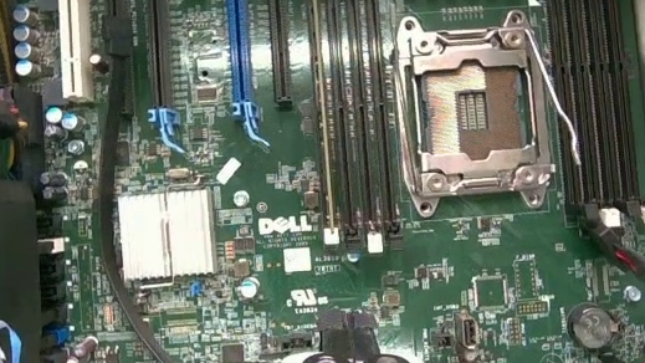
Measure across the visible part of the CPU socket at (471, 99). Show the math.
Physical size ≈ 8.3 cm
Edge pixels: (466, 30), (479, 193)
Size in pixels = √((479 − 466)² + (193 − 30)²) = 164 px
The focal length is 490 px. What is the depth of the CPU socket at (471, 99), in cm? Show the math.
Depth = focal length × physical size / size in pixels = 490 × 8.3 / 164 = 24.8 cm
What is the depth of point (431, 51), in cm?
24.9
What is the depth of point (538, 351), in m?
0.247
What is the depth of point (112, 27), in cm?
22.6
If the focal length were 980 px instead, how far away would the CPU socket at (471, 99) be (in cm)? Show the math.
Depth = focal length × physical size / size in pixels = 980 × 8.3 / 164 = 49.6 cm
